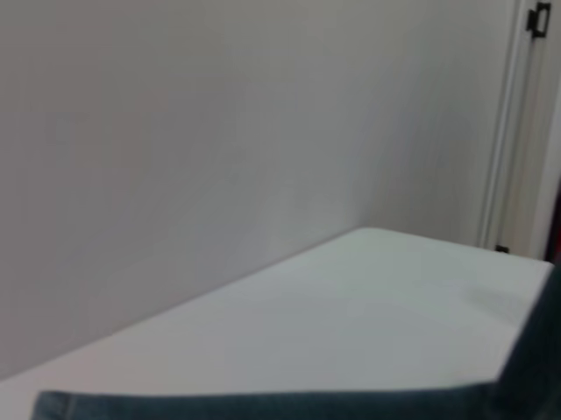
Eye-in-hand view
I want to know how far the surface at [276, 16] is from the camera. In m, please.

0.503 m

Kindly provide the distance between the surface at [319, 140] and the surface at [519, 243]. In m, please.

1.187 m

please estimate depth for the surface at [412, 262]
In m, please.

0.598 m

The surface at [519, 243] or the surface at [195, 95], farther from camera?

The surface at [519, 243]

